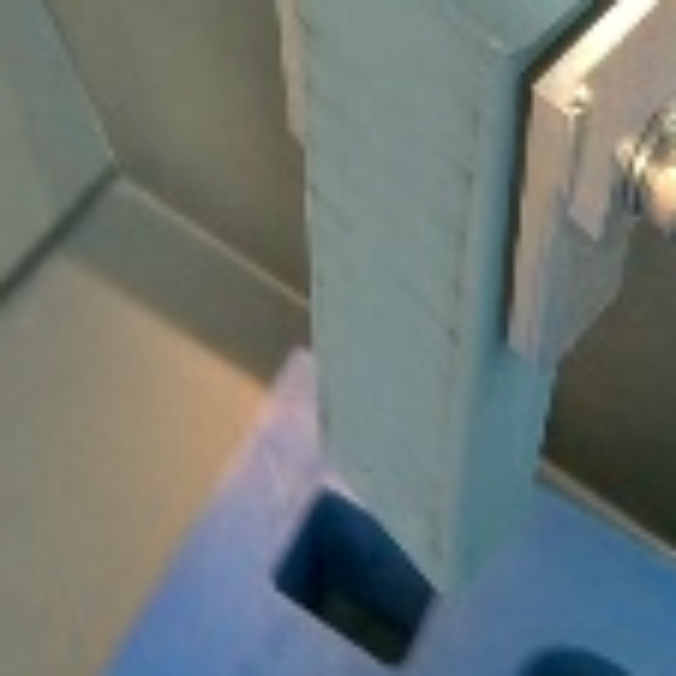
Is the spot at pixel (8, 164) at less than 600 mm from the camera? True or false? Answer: True.
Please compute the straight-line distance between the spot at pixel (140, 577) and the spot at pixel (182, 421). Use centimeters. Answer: Around 4.9 cm.
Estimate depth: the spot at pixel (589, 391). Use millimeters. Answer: Around 315 mm.
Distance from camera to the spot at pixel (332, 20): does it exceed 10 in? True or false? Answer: False.
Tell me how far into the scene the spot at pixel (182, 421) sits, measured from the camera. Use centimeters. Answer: Around 35.2 cm.
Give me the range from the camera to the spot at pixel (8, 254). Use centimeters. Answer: Around 38.8 cm.
